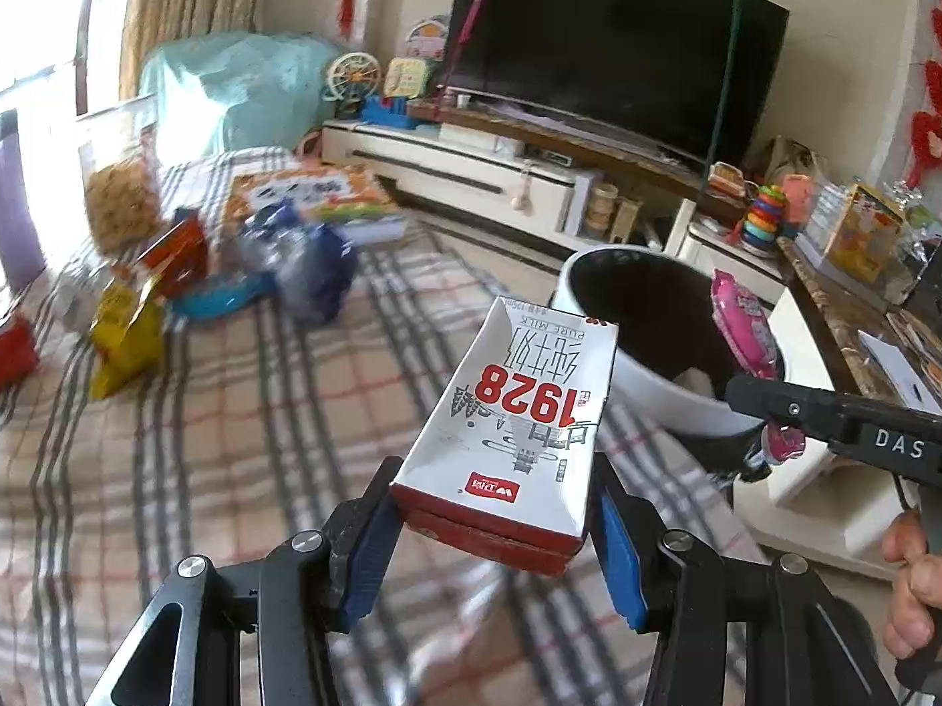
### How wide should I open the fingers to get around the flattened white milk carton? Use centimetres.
4.5

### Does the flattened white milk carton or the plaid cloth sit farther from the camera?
plaid cloth

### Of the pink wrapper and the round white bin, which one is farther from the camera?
round white bin

